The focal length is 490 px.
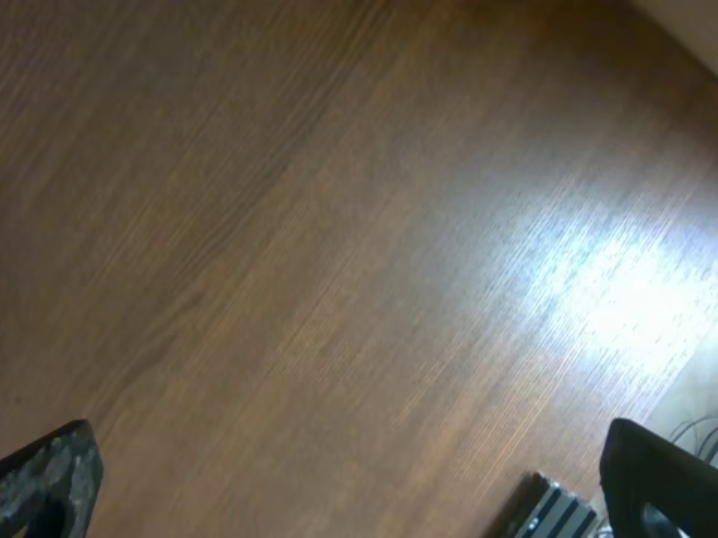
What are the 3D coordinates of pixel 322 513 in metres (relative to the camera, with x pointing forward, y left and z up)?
(0.397, 0.030, -0.201)

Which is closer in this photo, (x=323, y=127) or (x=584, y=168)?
(x=323, y=127)

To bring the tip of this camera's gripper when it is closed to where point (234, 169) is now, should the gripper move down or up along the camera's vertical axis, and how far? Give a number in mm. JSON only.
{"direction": "up", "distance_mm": 108}

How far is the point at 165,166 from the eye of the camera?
34.8cm

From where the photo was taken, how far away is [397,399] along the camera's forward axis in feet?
1.293

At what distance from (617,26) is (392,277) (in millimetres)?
267

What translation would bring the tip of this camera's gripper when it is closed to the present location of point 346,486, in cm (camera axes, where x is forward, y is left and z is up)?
(30.2, 0.9, -14.4)

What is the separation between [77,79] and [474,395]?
1.255 ft

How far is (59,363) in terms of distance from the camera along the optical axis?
13.93 inches

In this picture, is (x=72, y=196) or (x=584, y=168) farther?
(x=584, y=168)

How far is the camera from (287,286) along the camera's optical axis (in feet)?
1.216

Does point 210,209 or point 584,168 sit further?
point 584,168

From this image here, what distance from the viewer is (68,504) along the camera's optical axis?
0.084 meters

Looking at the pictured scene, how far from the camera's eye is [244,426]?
37.9 cm

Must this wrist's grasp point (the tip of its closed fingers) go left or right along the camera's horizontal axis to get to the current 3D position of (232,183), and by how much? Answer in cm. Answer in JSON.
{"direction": "left", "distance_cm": 9.2}

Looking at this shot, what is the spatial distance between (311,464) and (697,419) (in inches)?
56.07

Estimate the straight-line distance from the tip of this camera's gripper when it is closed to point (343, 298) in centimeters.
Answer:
28.3

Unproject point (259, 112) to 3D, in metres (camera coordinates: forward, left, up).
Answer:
(0.353, 0.072, 0.114)

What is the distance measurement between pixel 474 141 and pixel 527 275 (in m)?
0.117

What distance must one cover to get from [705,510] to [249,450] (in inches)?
14.13

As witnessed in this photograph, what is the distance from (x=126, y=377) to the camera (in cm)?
36.2

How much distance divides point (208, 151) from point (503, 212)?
231mm

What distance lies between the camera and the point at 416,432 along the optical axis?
0.400m

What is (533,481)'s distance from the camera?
0.421 metres

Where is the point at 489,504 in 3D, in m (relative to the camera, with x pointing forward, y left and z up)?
(0.418, -0.113, -0.203)
